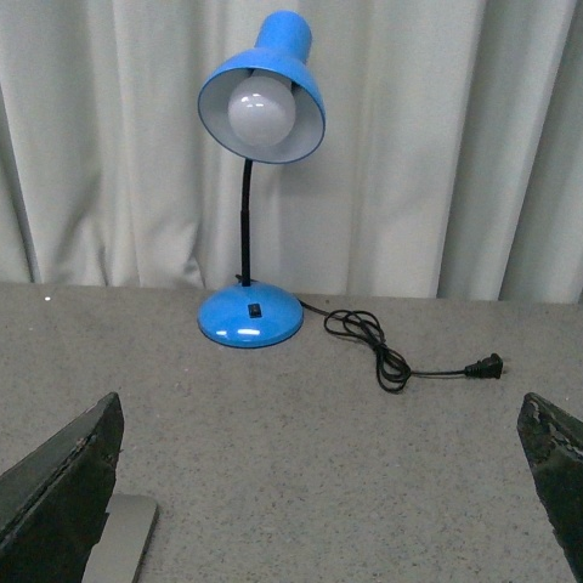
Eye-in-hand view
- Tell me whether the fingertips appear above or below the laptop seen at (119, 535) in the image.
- above
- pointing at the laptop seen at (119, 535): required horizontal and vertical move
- 125 mm to the left; 274 mm down
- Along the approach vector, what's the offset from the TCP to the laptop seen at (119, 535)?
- 153 mm
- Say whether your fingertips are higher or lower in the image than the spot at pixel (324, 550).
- higher
